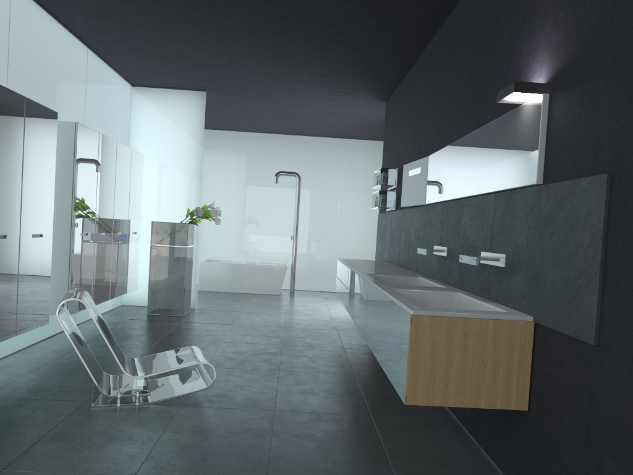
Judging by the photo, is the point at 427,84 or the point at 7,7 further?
the point at 427,84

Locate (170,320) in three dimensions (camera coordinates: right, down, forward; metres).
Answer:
(-2.23, 1.08, 8.35)

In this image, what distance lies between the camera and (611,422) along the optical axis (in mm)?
2423

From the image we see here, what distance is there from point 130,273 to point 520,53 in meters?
6.70

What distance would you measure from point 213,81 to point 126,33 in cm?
219

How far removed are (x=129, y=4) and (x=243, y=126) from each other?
6812 millimetres

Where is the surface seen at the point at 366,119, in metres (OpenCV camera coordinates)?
(1.01, -2.61, 11.04)

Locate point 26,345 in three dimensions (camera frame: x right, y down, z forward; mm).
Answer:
(-3255, 1076, 6148)

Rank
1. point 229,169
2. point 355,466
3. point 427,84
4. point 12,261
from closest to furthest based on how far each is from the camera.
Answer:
point 355,466 < point 12,261 < point 427,84 < point 229,169

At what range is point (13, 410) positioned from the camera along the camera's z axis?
4177 millimetres

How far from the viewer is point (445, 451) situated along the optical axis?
153 inches

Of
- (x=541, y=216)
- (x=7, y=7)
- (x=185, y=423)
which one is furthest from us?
(x=7, y=7)

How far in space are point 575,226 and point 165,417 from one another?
10.5 feet

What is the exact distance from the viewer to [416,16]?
5.69 m

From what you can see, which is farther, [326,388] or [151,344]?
[151,344]

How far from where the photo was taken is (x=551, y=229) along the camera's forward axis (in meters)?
3.05

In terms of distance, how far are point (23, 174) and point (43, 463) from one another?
2852 millimetres

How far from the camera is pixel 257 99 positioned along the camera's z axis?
387 inches

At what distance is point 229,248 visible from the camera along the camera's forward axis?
13362mm

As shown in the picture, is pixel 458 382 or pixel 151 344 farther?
pixel 151 344

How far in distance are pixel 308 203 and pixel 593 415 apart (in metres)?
11.1

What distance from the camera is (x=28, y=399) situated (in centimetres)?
444

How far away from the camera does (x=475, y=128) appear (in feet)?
15.0
